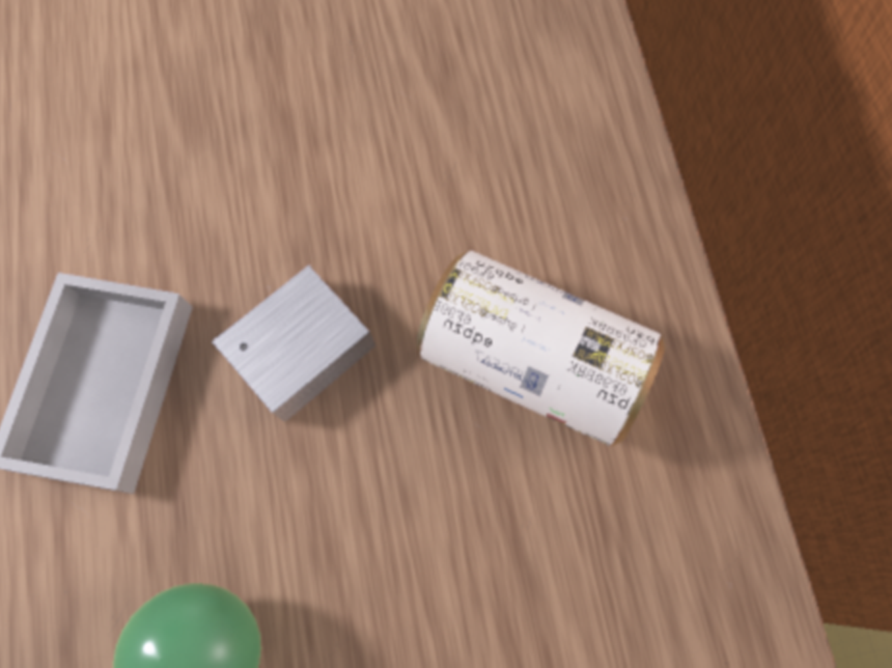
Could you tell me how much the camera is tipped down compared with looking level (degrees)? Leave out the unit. 73
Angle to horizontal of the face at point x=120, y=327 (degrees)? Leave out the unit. 0
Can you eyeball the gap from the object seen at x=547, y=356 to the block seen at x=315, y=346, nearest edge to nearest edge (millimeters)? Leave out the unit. 29
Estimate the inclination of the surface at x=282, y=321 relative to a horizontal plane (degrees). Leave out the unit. 0
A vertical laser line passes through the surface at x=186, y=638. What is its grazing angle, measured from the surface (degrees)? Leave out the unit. 67
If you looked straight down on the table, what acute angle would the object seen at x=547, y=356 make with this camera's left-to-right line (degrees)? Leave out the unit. 26
